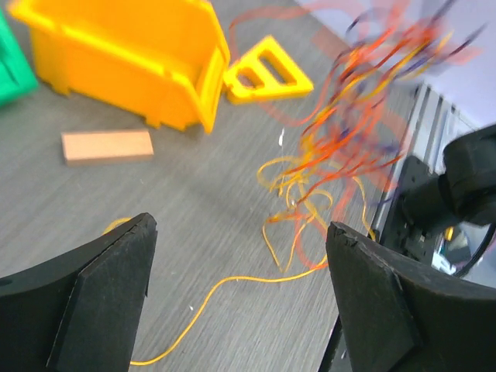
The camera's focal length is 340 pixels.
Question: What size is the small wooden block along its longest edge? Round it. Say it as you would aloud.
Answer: Seven centimetres.

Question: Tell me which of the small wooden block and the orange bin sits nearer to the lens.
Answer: The small wooden block.

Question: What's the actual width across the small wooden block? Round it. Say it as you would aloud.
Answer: Three centimetres.

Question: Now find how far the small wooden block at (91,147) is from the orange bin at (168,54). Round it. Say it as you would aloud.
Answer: Sixteen centimetres.

